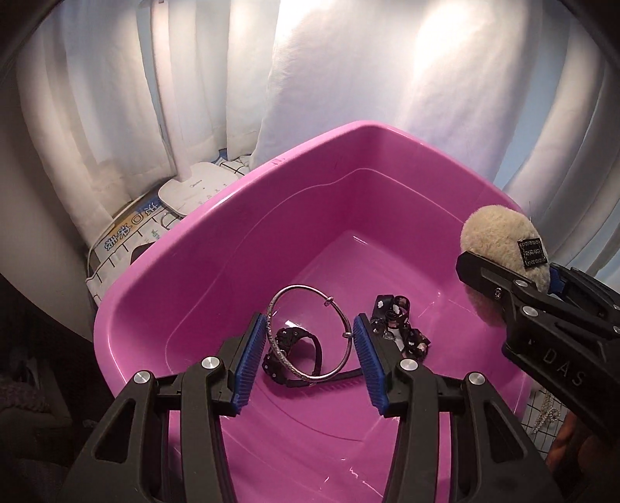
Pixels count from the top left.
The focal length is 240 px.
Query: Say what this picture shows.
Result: A gripper with blue-padded jaws is at a silvery ring above a pink plastic tub that has a dark patterned item inside, while another black gripper on the right is by a fuzzy cream-colored object.
Query: camera to the pink plastic tub at column 217, row 240 distance pls
Result: 16.0 cm
Query: Is the point at column 124, row 236 or the spot at column 410, row 198 the nearer one?
Result: the spot at column 410, row 198
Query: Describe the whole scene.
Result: A pink plastic tub sits in front of white curtains, with a dark patterned item lying inside it. Two black jaws with blue pads are at a thin silvery ring over the tub. On the right, another black gripper marked "DAS" is next to a fuzzy cream-colored object with a small dark label.
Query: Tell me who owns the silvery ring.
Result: I can't tell who owns the ring from the photo.
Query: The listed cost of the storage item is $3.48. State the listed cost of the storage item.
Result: The listed cost is $3.48.
